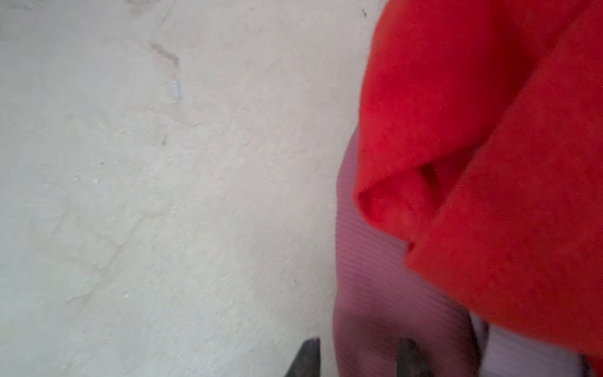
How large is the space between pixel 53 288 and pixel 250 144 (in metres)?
0.088

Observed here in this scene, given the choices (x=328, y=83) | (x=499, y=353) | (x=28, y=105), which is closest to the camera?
(x=499, y=353)

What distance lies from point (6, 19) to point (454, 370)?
24.2 cm

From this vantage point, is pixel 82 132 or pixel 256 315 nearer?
pixel 256 315

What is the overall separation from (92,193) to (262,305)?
0.083 m

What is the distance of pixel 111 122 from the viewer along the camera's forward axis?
0.527 ft

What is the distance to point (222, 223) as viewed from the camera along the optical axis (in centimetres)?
14.0

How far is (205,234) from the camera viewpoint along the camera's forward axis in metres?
0.140

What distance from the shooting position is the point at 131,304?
13.8 cm

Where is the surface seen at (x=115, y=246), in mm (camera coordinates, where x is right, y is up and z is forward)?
(-70, -21, 145)

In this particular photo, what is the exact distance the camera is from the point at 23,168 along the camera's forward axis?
161 millimetres

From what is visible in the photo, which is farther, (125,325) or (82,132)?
(82,132)

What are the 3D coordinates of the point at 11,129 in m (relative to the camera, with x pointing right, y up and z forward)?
(-0.123, 0.024, 0.167)

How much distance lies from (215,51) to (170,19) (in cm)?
2.9

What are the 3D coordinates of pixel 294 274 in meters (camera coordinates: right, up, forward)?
(-0.002, -0.031, 0.130)

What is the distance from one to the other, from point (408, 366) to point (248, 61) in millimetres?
135

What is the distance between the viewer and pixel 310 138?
0.472 feet

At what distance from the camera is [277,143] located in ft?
0.478

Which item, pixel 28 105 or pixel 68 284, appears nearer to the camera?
pixel 68 284

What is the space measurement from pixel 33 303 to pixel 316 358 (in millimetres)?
116

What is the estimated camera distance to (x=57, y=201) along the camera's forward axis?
6.08 inches

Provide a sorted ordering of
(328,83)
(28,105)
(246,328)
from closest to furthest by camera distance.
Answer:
1. (246,328)
2. (328,83)
3. (28,105)

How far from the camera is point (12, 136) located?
0.545 ft
